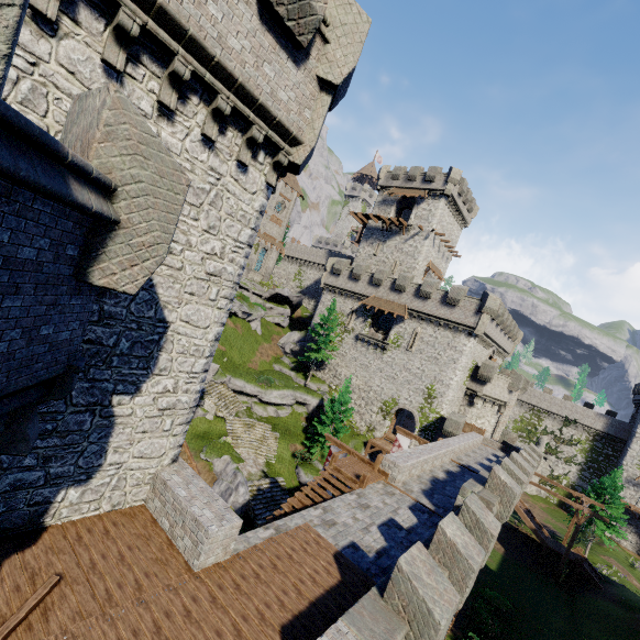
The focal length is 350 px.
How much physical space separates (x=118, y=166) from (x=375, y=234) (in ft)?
158

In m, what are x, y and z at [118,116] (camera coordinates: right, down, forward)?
(-2.34, -2.36, 4.10)

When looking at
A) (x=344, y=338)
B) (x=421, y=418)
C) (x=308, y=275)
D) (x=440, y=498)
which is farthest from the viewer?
(x=308, y=275)

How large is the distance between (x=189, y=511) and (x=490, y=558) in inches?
1461

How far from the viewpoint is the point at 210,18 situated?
676cm

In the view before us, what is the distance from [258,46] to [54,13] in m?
3.75

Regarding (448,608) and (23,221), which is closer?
(23,221)

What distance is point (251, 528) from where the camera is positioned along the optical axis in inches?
921

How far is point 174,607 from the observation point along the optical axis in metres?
6.61

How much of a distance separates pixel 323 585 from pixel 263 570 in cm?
160

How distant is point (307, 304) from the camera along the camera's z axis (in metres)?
64.5

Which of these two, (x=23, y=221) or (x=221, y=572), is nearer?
(x=23, y=221)

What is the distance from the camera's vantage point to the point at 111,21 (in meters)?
5.94

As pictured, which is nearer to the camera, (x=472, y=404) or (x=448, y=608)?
(x=448, y=608)

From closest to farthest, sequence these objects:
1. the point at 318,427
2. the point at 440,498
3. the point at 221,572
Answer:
the point at 221,572 → the point at 440,498 → the point at 318,427

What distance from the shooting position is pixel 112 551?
24.1ft

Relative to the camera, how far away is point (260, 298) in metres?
52.6

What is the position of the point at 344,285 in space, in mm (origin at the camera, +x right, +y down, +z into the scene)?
(3051, -4277, 44369)

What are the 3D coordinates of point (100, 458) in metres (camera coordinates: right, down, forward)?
(-5.05, 3.18, 7.85)

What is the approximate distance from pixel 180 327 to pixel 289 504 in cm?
942

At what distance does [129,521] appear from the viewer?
8.32 meters

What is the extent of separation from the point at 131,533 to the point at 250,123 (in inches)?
391

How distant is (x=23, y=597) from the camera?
5.79m
